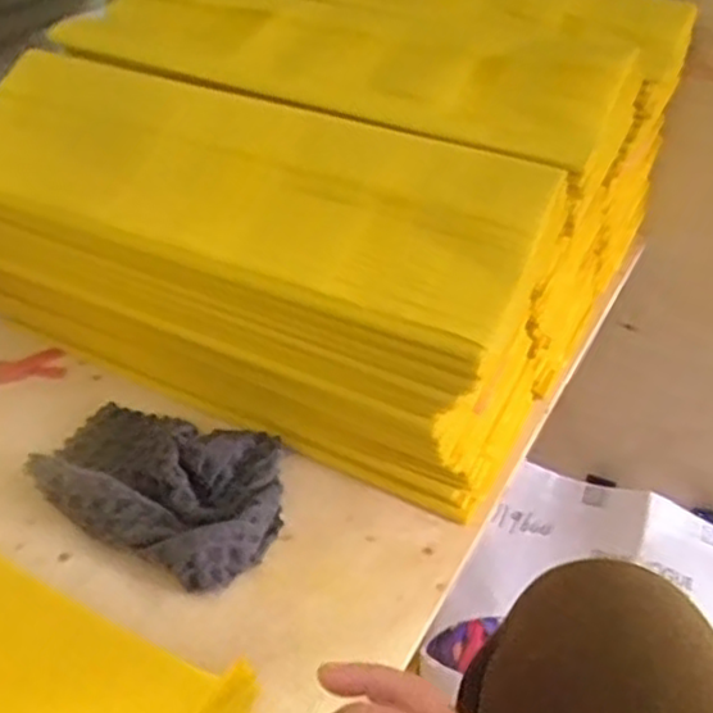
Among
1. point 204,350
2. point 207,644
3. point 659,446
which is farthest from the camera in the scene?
point 659,446

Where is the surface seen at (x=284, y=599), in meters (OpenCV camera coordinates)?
(-0.039, 0.131, 0.464)

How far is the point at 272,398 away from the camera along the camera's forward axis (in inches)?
20.35

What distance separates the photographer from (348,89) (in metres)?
0.536

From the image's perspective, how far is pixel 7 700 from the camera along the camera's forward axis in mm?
376

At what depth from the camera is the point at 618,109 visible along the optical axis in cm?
54.3

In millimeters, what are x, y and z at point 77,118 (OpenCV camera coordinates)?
(-165, -140, 507)

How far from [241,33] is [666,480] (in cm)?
65.5

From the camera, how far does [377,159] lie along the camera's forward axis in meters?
0.475

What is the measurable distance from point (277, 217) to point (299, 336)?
0.217ft

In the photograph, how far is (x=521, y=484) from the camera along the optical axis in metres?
0.907

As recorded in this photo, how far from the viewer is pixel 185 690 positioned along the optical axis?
37.9 cm

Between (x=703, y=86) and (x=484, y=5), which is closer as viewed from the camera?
(x=484, y=5)

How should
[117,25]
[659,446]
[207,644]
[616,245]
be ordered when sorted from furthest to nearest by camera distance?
[659,446]
[616,245]
[117,25]
[207,644]

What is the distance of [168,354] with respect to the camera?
541 millimetres

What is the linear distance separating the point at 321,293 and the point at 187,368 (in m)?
0.149

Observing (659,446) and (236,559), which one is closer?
(236,559)

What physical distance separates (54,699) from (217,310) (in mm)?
210

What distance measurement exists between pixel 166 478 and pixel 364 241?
0.585ft

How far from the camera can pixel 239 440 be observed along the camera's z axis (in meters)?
0.519

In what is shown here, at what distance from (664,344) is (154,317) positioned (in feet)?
1.755

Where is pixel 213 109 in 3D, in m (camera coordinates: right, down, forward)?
(-0.085, -0.146, 0.510)
